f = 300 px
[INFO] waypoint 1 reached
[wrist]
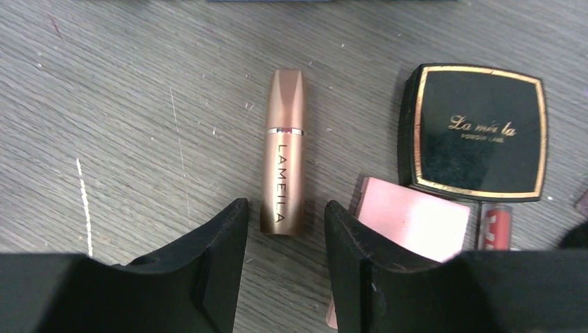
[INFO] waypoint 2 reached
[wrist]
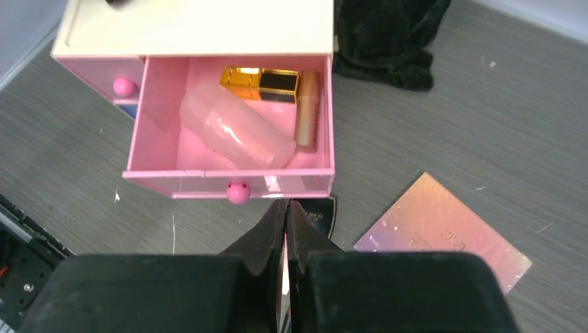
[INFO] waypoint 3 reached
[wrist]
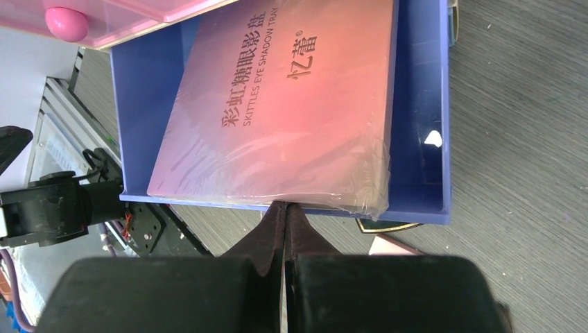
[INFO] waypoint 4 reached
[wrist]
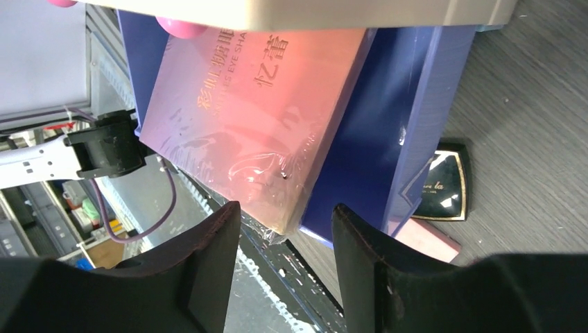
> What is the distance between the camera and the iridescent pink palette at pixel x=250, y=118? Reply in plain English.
Close to 0.172 metres.
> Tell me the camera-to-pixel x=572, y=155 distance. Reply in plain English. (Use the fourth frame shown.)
Approximately 0.201 metres.
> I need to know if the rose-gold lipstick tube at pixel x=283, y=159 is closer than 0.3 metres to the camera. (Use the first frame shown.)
Yes.
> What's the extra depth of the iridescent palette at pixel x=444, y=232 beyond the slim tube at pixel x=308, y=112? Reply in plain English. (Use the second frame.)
Just about 0.131 metres.
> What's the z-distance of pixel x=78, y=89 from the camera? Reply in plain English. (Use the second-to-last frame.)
It's roughly 0.537 metres from the lens.
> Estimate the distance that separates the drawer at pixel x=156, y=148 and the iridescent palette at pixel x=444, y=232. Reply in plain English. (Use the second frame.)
Looks like 0.364 metres.
